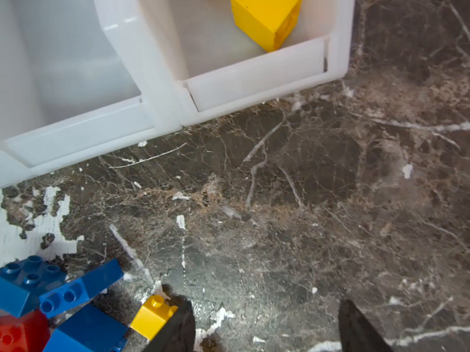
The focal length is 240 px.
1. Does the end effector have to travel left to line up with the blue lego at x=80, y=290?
Yes
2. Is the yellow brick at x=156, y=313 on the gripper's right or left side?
Left
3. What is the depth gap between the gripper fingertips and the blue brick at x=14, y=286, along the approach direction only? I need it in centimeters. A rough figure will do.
5 cm
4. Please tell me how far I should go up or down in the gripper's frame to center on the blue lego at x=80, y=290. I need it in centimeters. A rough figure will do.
5 cm down
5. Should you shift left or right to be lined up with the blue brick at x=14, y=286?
Left
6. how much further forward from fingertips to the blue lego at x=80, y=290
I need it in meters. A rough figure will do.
0.05 m
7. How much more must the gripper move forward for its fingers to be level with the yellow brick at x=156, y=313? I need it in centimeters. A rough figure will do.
6 cm
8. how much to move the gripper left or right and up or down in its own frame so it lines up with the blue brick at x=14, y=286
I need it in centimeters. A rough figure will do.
18 cm to the left / 5 cm down
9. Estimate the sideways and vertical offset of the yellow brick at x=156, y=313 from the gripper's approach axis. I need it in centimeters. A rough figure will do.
8 cm to the left / 8 cm down
